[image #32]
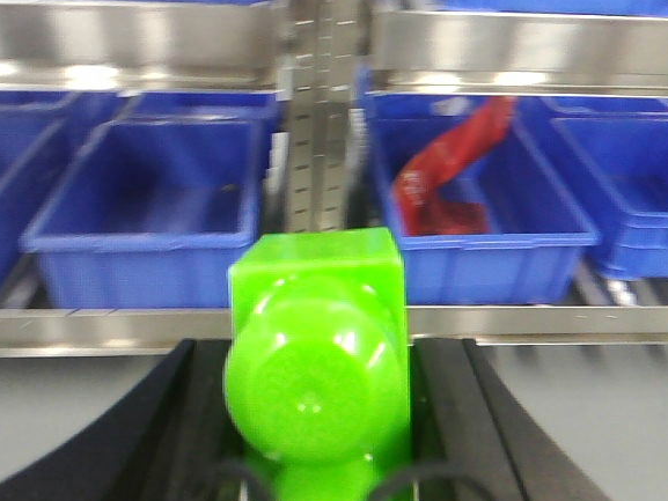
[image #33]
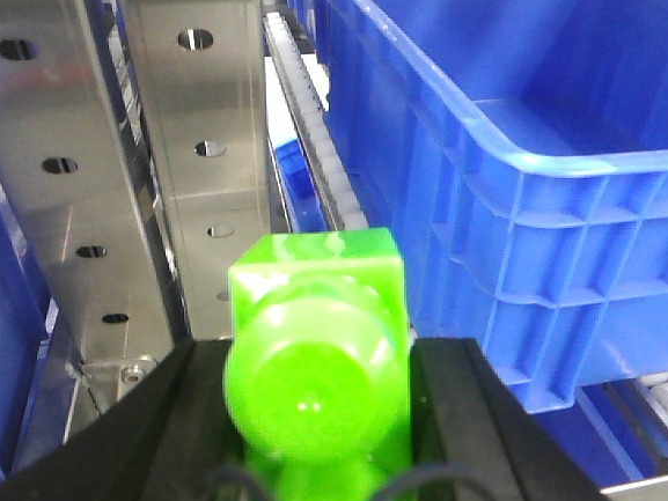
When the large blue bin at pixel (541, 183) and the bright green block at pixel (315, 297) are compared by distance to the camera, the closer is the bright green block.
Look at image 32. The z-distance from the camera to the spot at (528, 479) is 7.6 cm.
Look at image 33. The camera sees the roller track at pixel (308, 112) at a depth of 58.2 cm.
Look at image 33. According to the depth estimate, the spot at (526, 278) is 26.4 cm from the camera.
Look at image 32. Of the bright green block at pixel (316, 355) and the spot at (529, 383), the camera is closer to the bright green block at pixel (316, 355).
